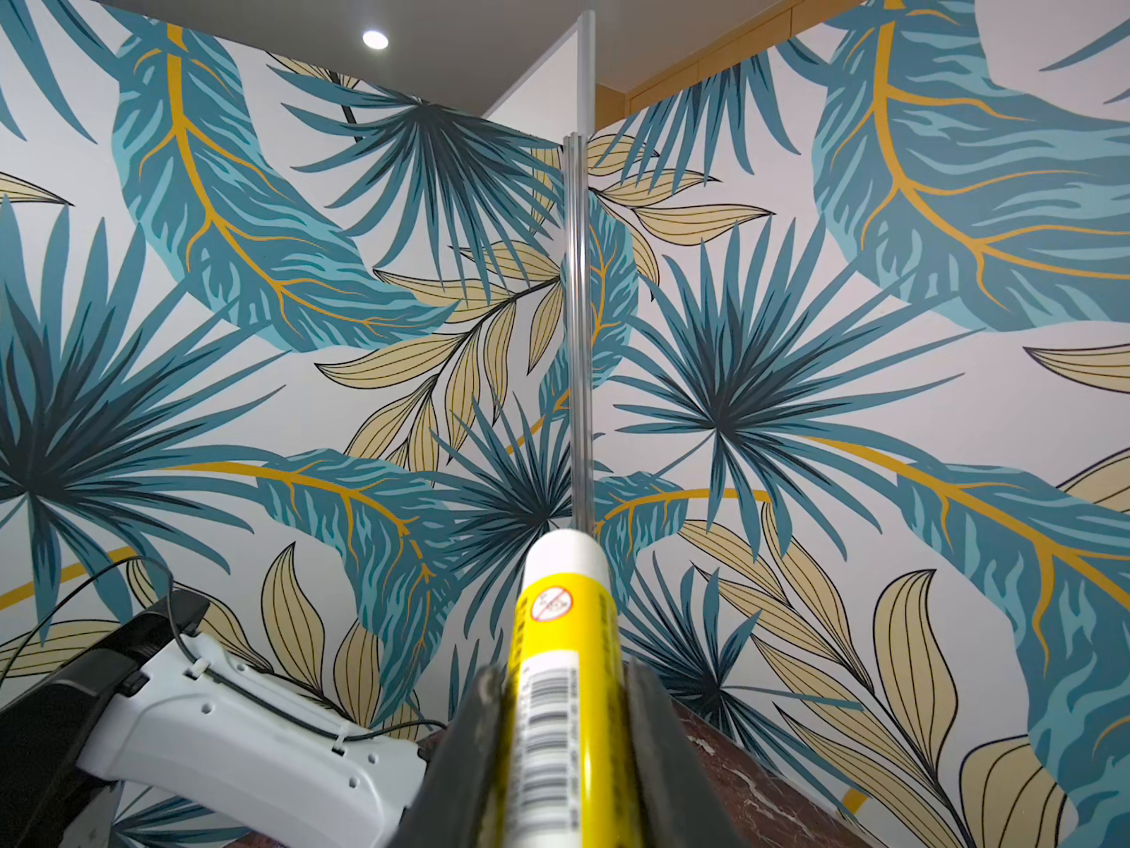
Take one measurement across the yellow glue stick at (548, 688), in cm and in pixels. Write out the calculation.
Physical size: about 2.1 cm
Endpoints: (506, 688), (622, 688)
Size in the image = 622 - 506 = 116 px
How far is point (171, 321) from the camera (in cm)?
56.8
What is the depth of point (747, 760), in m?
0.710
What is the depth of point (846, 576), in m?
0.614
